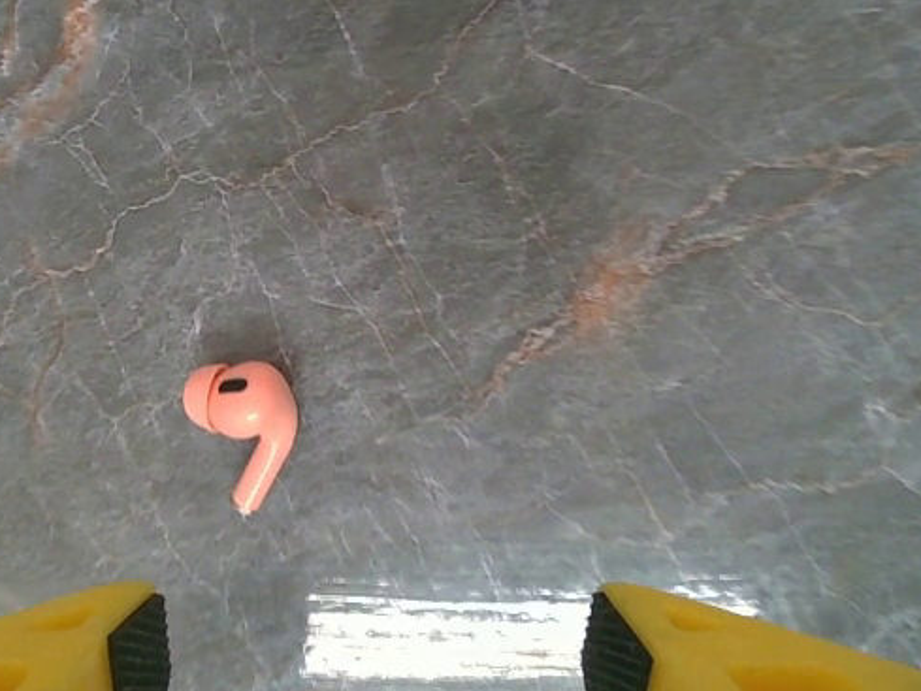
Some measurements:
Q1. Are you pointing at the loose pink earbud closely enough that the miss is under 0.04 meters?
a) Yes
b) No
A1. a

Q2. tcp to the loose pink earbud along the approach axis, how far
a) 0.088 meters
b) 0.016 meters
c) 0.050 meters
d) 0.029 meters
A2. c

